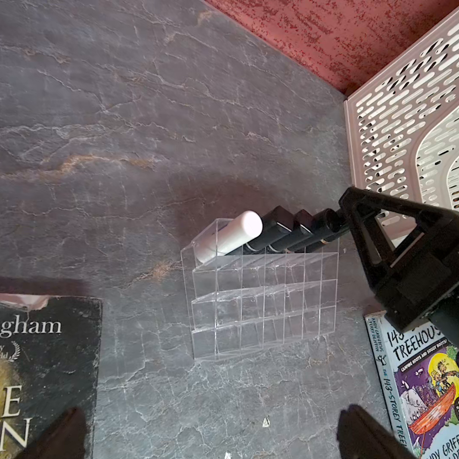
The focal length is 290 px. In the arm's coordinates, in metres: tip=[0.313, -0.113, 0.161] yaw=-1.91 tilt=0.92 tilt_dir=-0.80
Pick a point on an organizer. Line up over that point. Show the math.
Organizer: pixel (264, 308)
Where the gripper would land: (112, 386)
Error right in the image ≈ 0.148 m
Error up in the image ≈ 0.065 m
Image right, in the arm's axes = (cos(yaw), sin(yaw)) = (cos(-1.91), sin(-1.91)) = (-0.333, -0.943)
Image up, in the arm's axes = (-sin(yaw), cos(yaw)) = (0.943, -0.333)
Move = error right × image right + error up × image up = 0.148 × (-0.333, -0.943) + 0.065 × (0.943, -0.333) = (0.012, -0.161) m
New position = tip + move = (0.313, -0.113) + (0.012, -0.161) = (0.325, -0.274) m
Distance to move = √(0.012² + (-0.161)²) = 0.161 m
Lined up to begin with (within 0.02 m)? 0.161 ≥ 0.02, so no
